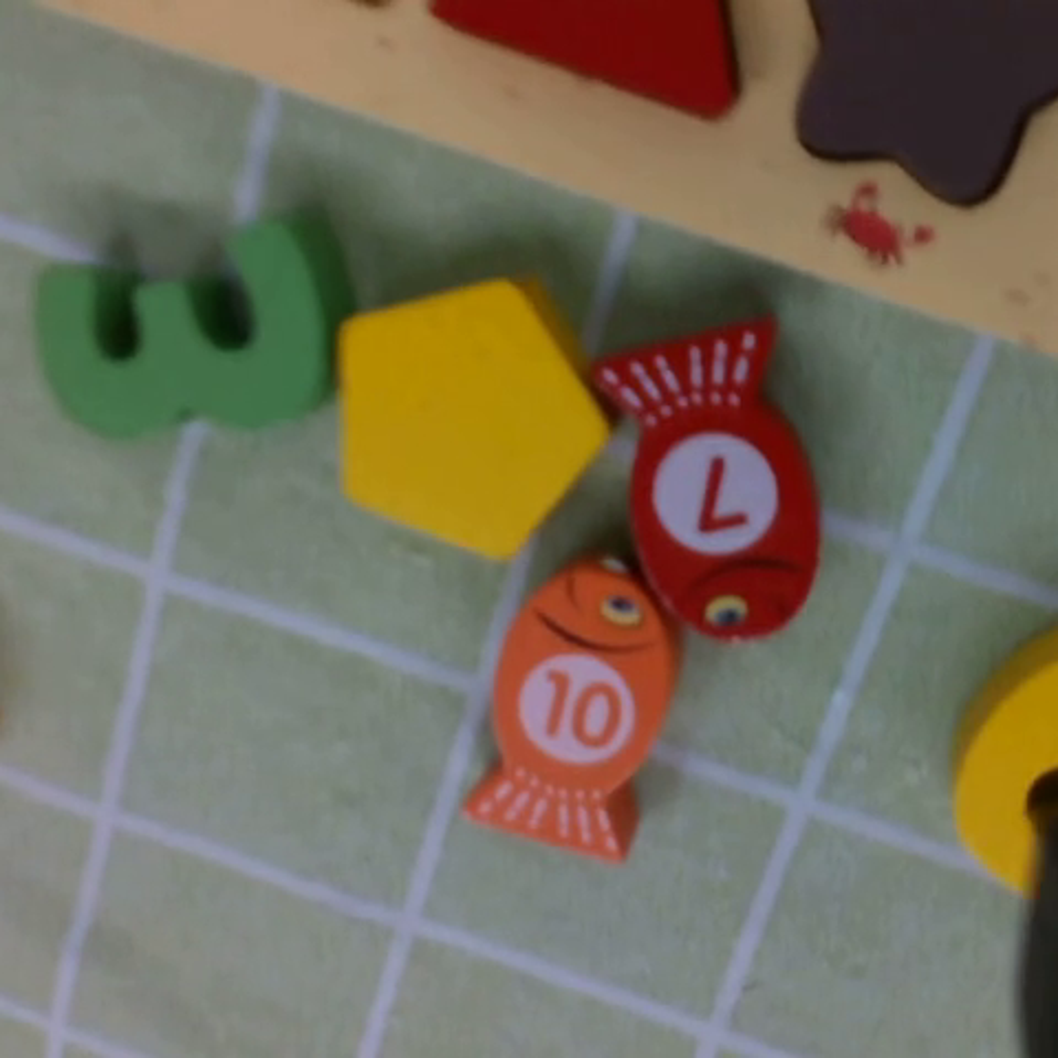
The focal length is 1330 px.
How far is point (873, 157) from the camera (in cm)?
16.0
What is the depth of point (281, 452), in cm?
18.6
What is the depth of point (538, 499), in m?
0.171
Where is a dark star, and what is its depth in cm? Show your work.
Position in the image: (929, 87)
Edges: (801, 102), (1045, 102)
Size in pixels = 1045 - 801 = 244 px
Physical size ≈ 2.8 cm
Depth = focal length · physical size / size in pixels = 1330 · 2.8 / 244 = 15.3 cm
